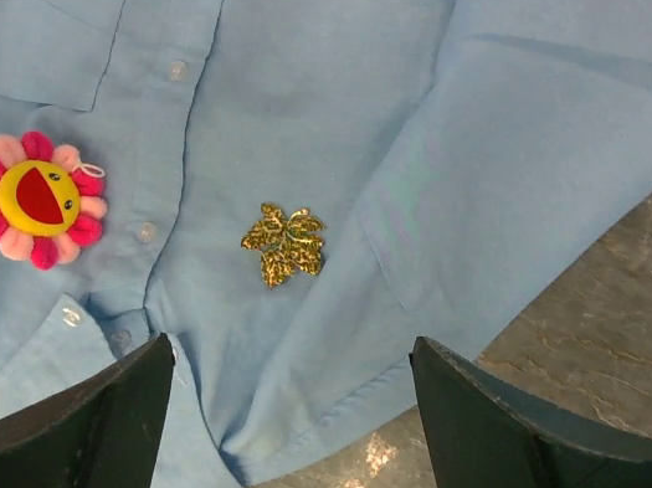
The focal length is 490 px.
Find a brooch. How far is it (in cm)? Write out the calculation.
Position in the image: (34, 196)
Edges: (8, 258), (54, 148)
Size in pixels = sqrt((54 - 8)^2 + (258 - 148)^2) = 119 px
Real size: about 6.4 cm
Depth = focal length * real size / size in pixels = 490 * 6.4 / 119 = 26.4 cm
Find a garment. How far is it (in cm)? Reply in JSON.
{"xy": [467, 131], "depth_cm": 21.2}
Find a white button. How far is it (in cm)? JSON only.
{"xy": [72, 317], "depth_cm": 26.4}
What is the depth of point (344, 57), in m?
0.238
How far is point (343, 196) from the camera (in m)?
0.243
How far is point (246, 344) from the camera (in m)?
0.251
